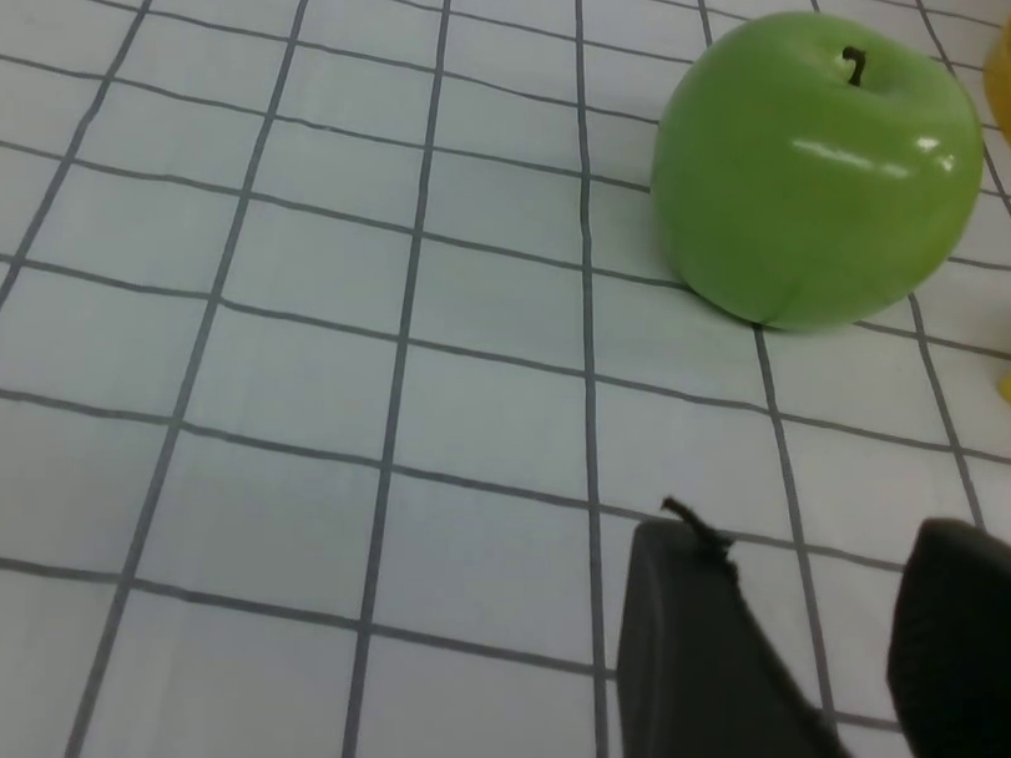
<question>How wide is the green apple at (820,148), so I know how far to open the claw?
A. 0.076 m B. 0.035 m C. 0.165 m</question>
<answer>A</answer>
